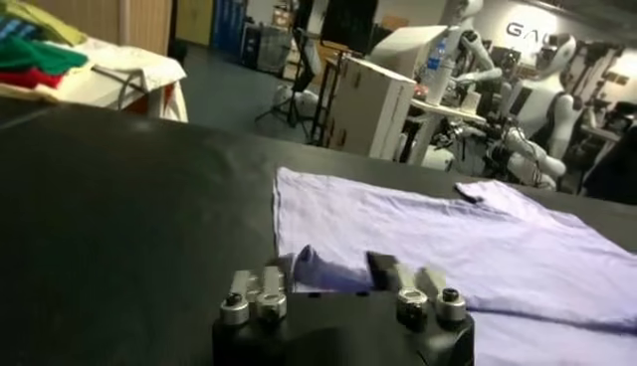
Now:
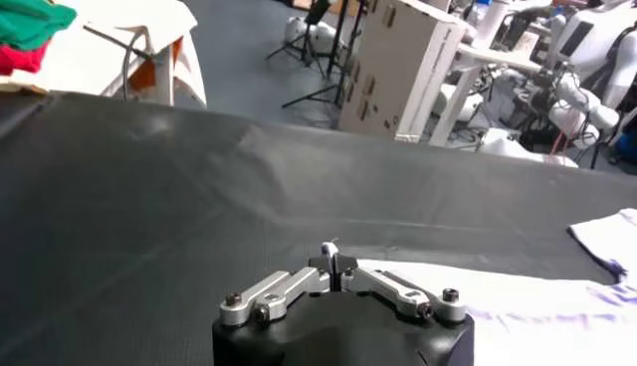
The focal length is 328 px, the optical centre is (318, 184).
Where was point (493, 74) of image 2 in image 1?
[455, 131]
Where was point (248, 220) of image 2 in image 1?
[198, 180]
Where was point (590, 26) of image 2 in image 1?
[530, 91]
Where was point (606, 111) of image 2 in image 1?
[553, 161]
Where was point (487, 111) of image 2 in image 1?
[460, 169]
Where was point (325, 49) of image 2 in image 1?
[310, 113]
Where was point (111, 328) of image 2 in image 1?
[89, 219]
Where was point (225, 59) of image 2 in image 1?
[216, 118]
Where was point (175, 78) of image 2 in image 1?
[164, 120]
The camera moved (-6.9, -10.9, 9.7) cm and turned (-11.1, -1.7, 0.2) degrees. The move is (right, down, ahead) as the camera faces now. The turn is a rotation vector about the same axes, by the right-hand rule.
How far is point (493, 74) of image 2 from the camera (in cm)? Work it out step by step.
In image 1: (455, 131)
Lens distortion: small
With the camera's turn undone = (455, 131) rotated by (11.1, 1.7, -0.2) degrees = (474, 61)
Parallax in x = 474 - 493 = -19 px
Pixels from centre = 474 - 318 = 156 px
Depth = (focal length · move right - pixels from centre · move ahead) / parallax = (328 · (-6.9) - 156 · 9.7) / (-19) = (-2263.2 - 1513.2) / (-19) = -3776.4 / (-19) = 198.8 cm
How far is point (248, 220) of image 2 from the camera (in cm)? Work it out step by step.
In image 1: (198, 180)
Lens distortion: small
With the camera's turn undone = (198, 180) rotated by (11.1, 1.7, -0.2) degrees = (206, 116)
Parallax in y = 116 - 220 = -104 px
Pixels from centre = 116 - 184 = -68 px
Depth = (focal length · move down - pixels from centre · move ahead) / parallax = (328 · (-10.9) - (-68) · 9.7) / (-104) = (-3575.2 - (-659.6)) / (-104) = -2915.6 / (-104) = 28.0 cm
